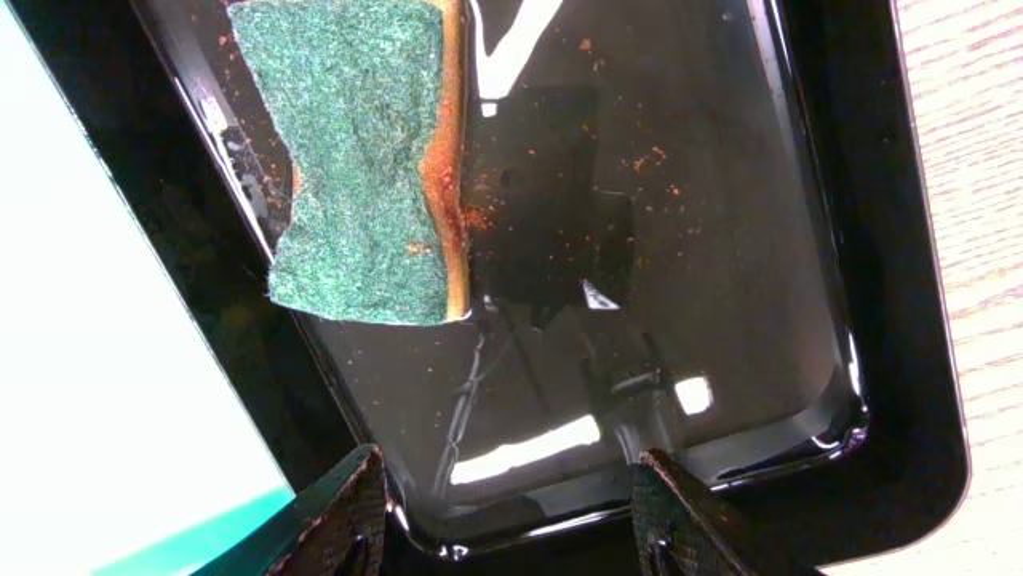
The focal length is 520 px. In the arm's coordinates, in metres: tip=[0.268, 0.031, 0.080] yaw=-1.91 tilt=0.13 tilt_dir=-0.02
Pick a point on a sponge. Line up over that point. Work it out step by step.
Sponge: at (354, 63)
Where the gripper would land: (518, 312)
Gap right in the image ≈ -0.043 m
Gap up in the image ≈ 0.076 m
Image right, in the arm's axes = (cos(yaw), sin(yaw)) = (cos(-1.91), sin(-1.91)) = (-0.333, -0.943)
Image up, in the arm's axes = (-sin(yaw), cos(yaw)) = (0.943, -0.333)
Move = gap right * image right + gap up * image up = -0.043 * (-0.333, -0.943) + 0.076 * (0.943, -0.333) = (0.086, 0.015) m
New position = tip + move = (0.268, 0.031) + (0.086, 0.015) = (0.354, 0.046) m
Distance to move = sqrt(0.086^2 + 0.015^2) = 0.087 m
Lined up to begin with (within 0.02 m)? 0.087 >= 0.02, so no
